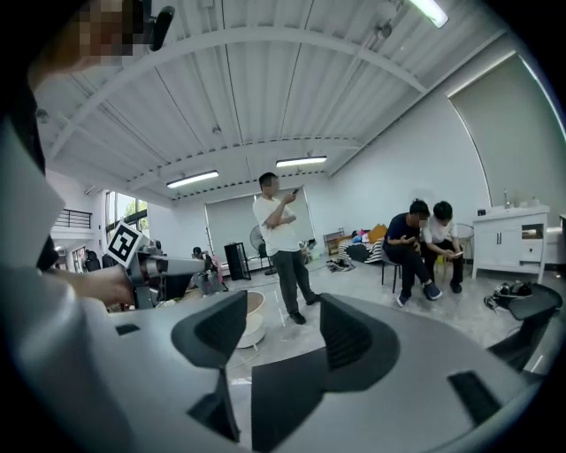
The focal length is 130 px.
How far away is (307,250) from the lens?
427.5 centimetres

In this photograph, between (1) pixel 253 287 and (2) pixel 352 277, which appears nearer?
(2) pixel 352 277

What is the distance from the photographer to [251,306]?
1485 millimetres

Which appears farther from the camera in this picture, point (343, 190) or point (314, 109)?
point (343, 190)

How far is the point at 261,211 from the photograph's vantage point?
1394 mm

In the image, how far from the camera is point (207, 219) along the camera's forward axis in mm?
4186

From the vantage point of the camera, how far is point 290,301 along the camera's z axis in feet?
4.678

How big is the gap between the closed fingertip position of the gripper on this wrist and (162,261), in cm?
21.3

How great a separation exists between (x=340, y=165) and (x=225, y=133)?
11.372 ft

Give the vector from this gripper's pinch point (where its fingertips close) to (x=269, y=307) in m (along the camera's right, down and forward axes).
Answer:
(-0.247, 1.240, 1.836)

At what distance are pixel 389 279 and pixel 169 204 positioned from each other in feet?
20.556

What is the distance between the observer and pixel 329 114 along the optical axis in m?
1.908

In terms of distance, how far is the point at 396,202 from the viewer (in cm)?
242.2

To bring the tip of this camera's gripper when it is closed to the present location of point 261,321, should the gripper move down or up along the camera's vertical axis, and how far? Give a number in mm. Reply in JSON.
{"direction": "down", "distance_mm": 988}

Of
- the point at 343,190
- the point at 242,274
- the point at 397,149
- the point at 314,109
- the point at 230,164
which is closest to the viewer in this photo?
the point at 314,109

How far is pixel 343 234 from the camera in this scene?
183.74 inches

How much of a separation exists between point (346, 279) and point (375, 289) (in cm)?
69.6

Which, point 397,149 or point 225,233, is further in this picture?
point 225,233

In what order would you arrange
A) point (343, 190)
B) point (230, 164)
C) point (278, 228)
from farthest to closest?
point (343, 190) > point (230, 164) > point (278, 228)

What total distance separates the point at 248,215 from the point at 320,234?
2.634 metres

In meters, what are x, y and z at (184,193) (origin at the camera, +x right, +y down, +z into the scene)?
(-3.310, -1.105, 3.710)

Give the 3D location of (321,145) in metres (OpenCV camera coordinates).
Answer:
(0.803, -1.800, 2.629)

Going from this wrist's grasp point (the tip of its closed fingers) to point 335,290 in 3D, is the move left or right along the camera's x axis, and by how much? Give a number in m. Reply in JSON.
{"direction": "right", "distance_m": 0.845}

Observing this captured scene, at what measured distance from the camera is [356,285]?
1.976 m

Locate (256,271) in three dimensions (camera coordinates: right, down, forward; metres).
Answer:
(-0.934, 1.467, 4.239)

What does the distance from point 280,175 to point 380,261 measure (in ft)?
12.722

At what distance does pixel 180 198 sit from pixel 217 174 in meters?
2.706
